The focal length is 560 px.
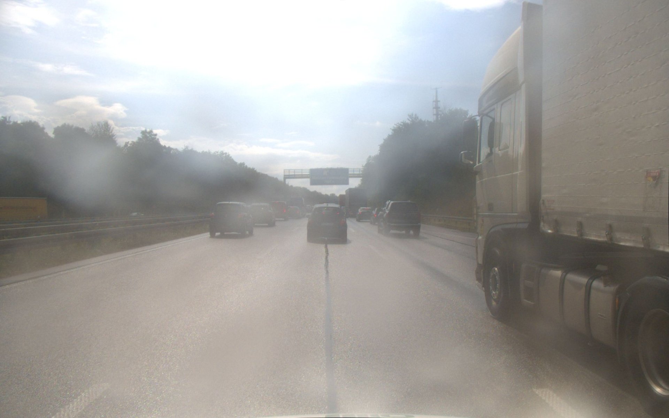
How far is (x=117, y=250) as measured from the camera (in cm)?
1819

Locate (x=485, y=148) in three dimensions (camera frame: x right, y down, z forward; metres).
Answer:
(2.23, -0.84, 8.63)

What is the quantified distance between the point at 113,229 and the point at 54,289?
42.8ft

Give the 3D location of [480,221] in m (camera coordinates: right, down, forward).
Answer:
(2.16, 0.23, 8.67)

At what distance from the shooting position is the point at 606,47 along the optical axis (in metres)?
4.85

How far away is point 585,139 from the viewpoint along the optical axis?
17.4 feet

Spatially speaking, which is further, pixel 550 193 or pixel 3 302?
pixel 3 302

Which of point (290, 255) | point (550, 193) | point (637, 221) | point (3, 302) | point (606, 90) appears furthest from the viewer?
point (290, 255)

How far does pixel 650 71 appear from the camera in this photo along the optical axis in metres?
4.25

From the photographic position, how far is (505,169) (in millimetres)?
7637

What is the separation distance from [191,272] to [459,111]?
205 ft

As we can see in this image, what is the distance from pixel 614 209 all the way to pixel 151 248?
17.3 m

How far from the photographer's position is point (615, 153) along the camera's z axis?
475 centimetres

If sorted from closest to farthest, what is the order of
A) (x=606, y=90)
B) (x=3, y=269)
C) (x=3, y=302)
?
(x=606, y=90), (x=3, y=302), (x=3, y=269)

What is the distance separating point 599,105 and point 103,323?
6.28 metres

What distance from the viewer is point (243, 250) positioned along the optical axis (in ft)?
62.8

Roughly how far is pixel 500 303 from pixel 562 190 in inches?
93.1

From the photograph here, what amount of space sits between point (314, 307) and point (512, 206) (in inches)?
126

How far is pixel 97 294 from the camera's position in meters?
9.49

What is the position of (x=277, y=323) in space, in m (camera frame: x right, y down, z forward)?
(-0.81, 1.46, 7.26)

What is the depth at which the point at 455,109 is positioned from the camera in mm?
70779

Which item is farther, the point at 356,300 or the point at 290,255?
the point at 290,255

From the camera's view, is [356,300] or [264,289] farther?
[264,289]
